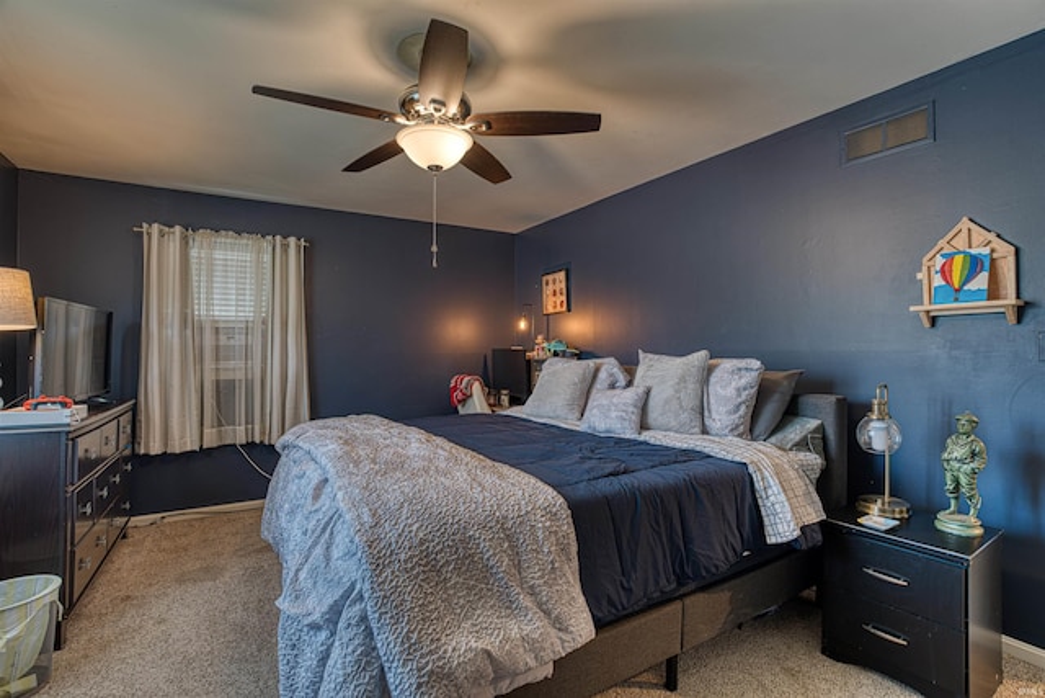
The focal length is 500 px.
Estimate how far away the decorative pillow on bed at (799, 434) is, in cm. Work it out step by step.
Edges: (766, 440), (825, 452)
Actual span ~ 29.5 cm
Span in the image = sqrt((825 - 766)**2 + (452 - 440)**2) = 60 px
Depth = focal length * actual span / span in the image = 500 * 29.5 / 60 = 245.8 cm
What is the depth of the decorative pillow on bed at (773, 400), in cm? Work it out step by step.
Edges: (785, 370), (755, 440)
Actual span ~ 39.6 cm
Span in the image = sqrt((785 - 755)**2 + (440 - 370)**2) = 76 px
Depth = focal length * actual span / span in the image = 500 * 39.6 / 76 = 260.5 cm
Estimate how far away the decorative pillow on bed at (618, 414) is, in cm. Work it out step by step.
Edges: (585, 411), (642, 411)
Actual span ~ 32.7 cm
Span in the image = 642 - 585 = 57 px
Depth = focal length * actual span / span in the image = 500 * 32.7 / 57 = 286.8 cm
